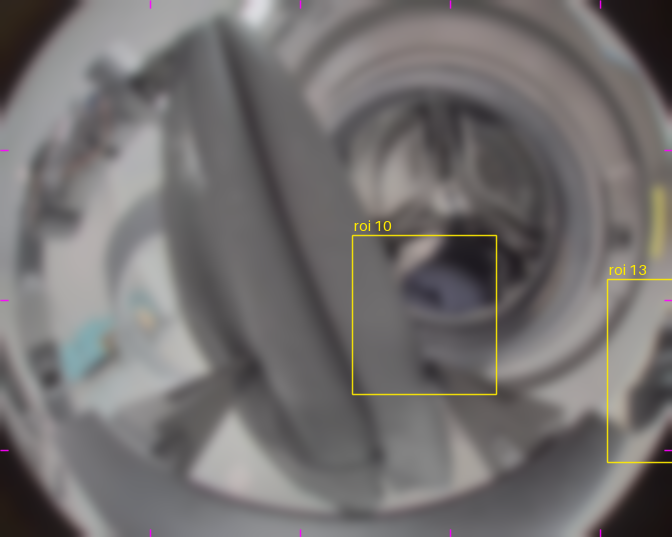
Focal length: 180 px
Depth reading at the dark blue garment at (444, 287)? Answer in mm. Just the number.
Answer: 280
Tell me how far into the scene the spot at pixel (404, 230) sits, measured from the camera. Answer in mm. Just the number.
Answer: 461
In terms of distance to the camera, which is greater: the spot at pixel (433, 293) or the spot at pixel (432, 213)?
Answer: spot at pixel (432, 213)
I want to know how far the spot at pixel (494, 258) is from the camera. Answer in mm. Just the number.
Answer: 339
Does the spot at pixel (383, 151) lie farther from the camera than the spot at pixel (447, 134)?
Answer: yep
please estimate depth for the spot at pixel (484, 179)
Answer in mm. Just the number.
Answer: 277
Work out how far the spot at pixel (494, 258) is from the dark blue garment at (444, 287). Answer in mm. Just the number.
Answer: 202
